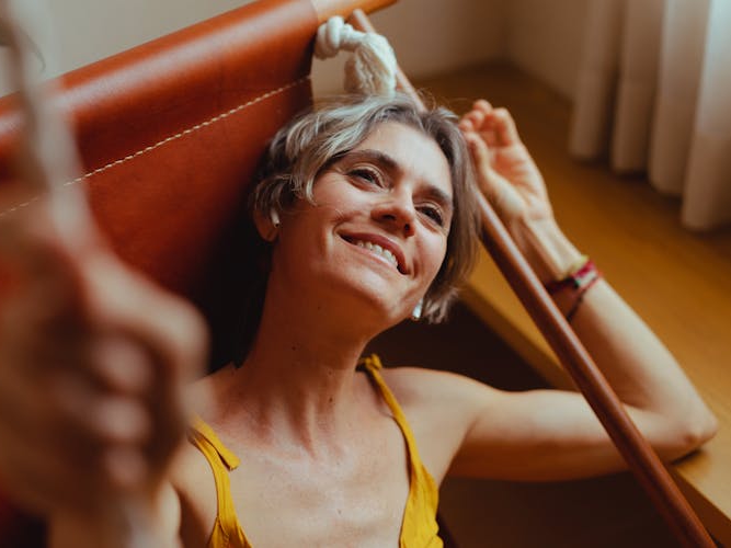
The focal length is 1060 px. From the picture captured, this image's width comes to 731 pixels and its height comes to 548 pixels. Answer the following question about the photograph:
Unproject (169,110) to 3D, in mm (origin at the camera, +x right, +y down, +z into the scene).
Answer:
(-237, -198, 1272)

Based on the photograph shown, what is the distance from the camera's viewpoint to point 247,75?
1.35 meters

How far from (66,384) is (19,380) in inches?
0.5

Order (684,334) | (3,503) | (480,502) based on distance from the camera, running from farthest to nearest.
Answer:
(480,502) > (684,334) > (3,503)

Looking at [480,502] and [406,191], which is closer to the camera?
[406,191]

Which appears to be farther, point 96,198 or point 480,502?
point 480,502

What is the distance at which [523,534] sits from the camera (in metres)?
2.01

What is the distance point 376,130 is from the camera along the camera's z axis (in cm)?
130

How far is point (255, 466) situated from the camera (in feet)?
4.03

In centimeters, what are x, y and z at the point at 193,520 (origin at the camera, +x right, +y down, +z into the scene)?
(-19, 27, 115)

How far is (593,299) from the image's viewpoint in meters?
1.51

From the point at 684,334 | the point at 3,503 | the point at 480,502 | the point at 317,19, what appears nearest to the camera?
the point at 3,503

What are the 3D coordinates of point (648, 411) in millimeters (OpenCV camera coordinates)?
(389, 189, 1455)

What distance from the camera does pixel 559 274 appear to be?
1.52 metres

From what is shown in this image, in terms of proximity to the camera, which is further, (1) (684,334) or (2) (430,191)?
(1) (684,334)

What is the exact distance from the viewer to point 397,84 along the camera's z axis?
1461 mm

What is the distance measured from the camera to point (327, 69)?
2207 mm

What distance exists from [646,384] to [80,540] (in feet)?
3.87

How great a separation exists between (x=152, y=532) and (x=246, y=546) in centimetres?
85

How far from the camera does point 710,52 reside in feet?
5.50

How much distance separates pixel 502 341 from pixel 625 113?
538mm

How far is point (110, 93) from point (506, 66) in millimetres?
1427

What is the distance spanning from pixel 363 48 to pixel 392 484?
1.85 ft
